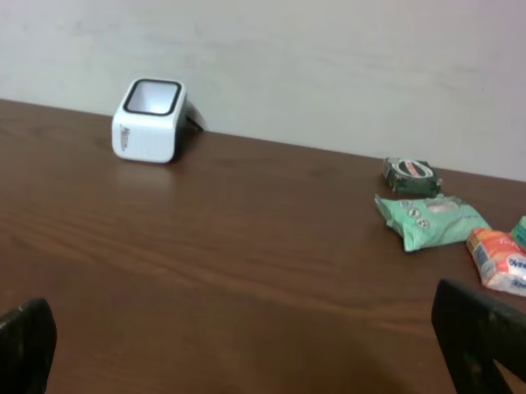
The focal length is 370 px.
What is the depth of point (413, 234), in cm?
38.4
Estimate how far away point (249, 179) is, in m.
0.507
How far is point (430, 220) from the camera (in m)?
0.392
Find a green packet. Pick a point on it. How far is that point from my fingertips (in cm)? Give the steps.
Where the fingertips would meet: at (232, 322), depth: about 9.5 cm
Green packet: at (436, 222), depth: about 39.3 cm
Ahead = object depth - fingertip depth = 39.3 - 9.5 = 29.8 cm
Right of the fingertips: about 21.6 cm
Down from the fingertips: about 0.3 cm
Straight-line distance = sqrt(ahead^2 + right^2 + down^2) = sqrt(29.8^2 + 21.6^2 + 0.3^2) = 36.8 cm
